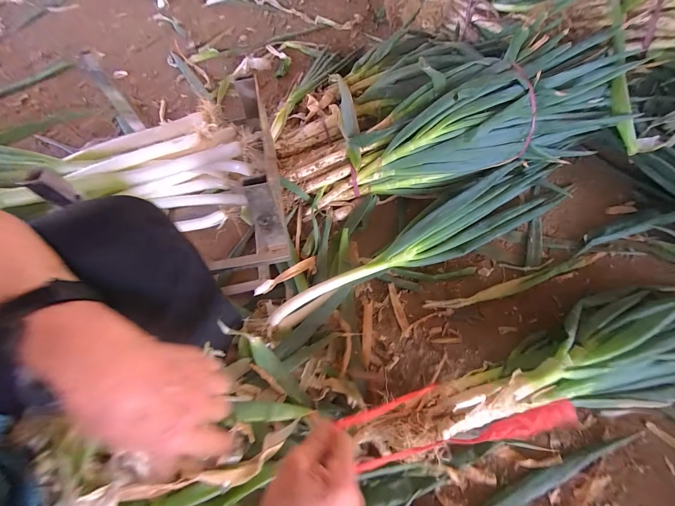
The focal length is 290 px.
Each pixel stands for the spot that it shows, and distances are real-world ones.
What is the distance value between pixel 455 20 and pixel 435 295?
0.919 metres

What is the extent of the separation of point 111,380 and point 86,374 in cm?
1.5

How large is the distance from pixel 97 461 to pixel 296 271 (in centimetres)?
43.7

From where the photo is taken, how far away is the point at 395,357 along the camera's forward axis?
2.113 ft

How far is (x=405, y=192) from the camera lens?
2.647 feet

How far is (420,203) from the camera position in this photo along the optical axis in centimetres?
82.5

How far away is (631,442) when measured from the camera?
1.846 ft

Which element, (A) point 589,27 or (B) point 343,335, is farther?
(A) point 589,27

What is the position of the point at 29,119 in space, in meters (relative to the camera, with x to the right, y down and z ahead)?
(-1.138, -0.493, 1.077)

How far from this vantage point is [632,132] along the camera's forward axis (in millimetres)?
717

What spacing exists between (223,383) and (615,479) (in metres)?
0.755

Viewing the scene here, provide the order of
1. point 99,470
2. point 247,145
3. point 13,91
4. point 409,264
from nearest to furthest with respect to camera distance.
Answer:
1. point 99,470
2. point 247,145
3. point 409,264
4. point 13,91

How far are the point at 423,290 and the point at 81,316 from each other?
638mm

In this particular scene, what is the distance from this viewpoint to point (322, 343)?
601 millimetres

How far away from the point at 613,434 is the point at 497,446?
242 mm

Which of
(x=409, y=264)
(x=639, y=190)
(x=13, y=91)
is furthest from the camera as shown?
(x=13, y=91)

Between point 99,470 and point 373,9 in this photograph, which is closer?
point 99,470

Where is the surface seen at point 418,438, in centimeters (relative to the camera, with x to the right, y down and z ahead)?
(12.0, 27.4, 42.8)

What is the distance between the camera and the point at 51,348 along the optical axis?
0.195 m

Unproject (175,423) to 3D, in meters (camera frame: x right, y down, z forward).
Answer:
(-0.122, 0.129, 0.220)

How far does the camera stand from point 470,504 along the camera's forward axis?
1.774 feet

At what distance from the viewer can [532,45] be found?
2.301 feet

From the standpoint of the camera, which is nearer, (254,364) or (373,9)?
(254,364)
